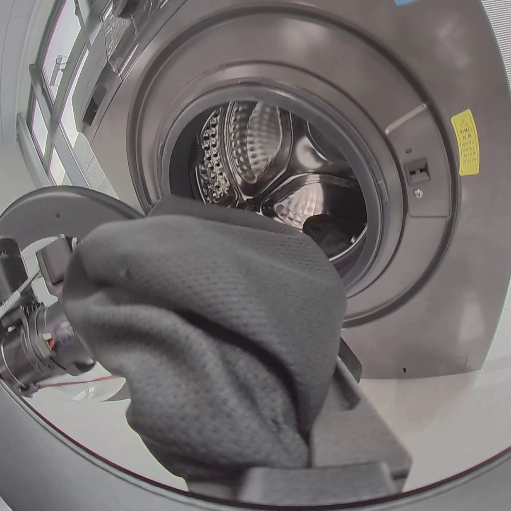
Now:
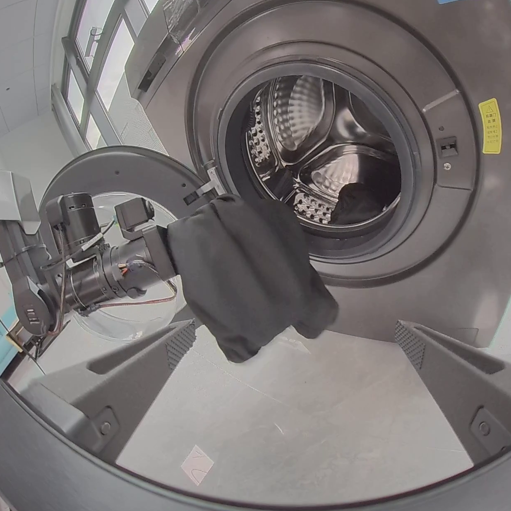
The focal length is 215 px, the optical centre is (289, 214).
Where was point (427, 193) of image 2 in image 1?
[398, 225]
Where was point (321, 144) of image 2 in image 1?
[282, 175]
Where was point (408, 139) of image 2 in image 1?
[372, 166]
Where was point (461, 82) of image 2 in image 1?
[428, 95]
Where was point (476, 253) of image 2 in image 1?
[458, 282]
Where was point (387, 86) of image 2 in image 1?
[343, 106]
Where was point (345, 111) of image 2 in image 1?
[304, 139]
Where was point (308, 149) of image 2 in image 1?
[268, 181]
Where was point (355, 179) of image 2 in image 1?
[320, 210]
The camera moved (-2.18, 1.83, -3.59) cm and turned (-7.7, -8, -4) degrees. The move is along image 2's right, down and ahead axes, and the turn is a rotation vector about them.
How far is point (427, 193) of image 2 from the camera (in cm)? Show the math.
Same point in image 1: (398, 225)
Lens distortion: too large to triangulate
Depth by eye ≈ 22.9 cm
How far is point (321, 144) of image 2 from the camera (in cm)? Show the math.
Same point in image 1: (282, 175)
Lens distortion: small
Corrected for the turn = (282, 175) rotated by (7.7, 8, 4) degrees = (316, 145)
Shift in x = 316 − 321 = -5 px, too small to triangulate
Depth by eye ≈ 56.7 cm
